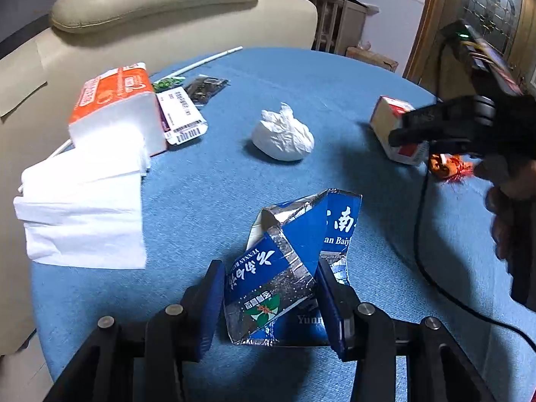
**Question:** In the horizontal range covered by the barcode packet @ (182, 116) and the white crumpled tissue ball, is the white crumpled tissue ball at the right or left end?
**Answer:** Right.

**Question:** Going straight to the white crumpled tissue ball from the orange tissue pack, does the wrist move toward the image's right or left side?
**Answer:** Right.

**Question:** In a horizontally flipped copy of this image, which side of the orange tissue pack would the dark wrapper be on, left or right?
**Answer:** Left.

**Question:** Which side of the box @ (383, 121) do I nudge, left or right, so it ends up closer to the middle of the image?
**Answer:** Right.

